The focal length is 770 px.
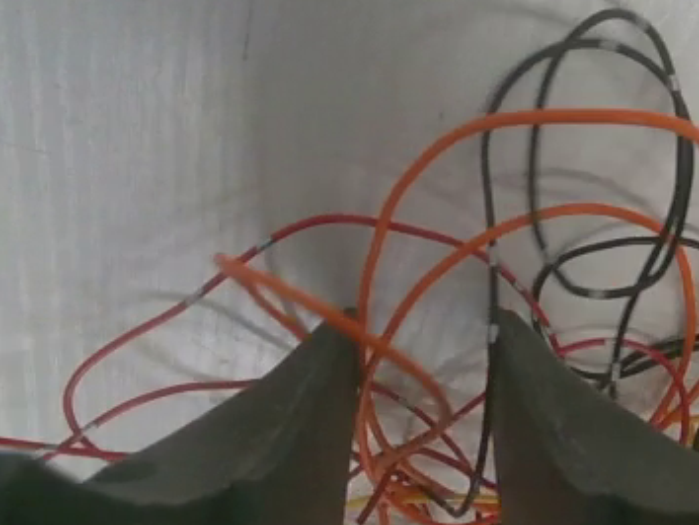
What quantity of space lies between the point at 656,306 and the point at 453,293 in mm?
43

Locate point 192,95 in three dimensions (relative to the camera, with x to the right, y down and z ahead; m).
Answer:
(-0.026, -0.029, 0.133)

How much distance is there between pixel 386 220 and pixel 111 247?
0.169ft

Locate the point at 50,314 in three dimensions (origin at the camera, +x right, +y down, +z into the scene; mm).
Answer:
(-58, 10, 155)

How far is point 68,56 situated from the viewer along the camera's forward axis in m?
0.130

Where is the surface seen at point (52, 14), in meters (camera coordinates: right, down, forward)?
(-0.047, -0.040, 0.126)

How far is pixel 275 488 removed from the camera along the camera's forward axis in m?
0.073

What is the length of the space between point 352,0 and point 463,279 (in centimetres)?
5.7

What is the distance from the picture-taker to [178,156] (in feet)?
0.455

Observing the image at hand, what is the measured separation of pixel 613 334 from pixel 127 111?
105 millimetres

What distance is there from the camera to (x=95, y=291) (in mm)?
152

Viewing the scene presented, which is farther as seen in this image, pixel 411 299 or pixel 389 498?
pixel 389 498

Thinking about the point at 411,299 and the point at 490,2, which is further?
the point at 411,299

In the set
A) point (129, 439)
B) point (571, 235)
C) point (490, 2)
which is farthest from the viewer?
point (129, 439)

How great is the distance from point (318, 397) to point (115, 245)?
0.210 feet

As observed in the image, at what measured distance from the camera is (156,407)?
0.549 feet

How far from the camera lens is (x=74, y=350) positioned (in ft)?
0.522

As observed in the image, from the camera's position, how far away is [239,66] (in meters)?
0.130

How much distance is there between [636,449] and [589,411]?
0.013m

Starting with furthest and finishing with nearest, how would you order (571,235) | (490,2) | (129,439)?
(129,439), (571,235), (490,2)

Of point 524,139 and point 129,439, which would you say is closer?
point 524,139

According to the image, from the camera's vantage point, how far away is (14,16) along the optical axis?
0.126m

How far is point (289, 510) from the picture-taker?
69mm
